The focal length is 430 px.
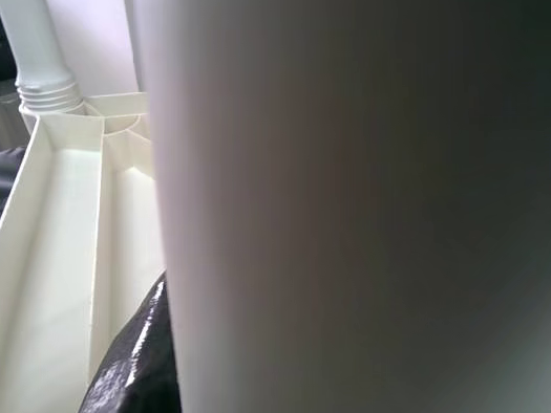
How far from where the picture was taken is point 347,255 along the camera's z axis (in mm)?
65

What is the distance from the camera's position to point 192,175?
6.9 centimetres

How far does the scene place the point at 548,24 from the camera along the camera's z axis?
53mm

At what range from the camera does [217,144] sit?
0.064 m

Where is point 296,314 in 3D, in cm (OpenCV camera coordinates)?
(0.3, 1.8, 6.8)

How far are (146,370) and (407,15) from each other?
0.065m

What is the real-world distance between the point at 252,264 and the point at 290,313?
10 millimetres

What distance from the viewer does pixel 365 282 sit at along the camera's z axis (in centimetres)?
6.6

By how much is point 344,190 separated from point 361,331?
2.4 centimetres

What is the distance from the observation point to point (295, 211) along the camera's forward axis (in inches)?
2.49

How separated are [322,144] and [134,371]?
4.7 cm

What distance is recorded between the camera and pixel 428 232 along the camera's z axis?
0.063 meters

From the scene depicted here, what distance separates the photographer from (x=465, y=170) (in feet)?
0.195

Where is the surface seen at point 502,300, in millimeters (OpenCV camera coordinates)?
(36, 15, 67)

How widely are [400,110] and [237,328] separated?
4.3cm

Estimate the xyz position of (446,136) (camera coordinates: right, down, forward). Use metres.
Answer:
(0.023, -0.010, 0.058)

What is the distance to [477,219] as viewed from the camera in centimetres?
6.2
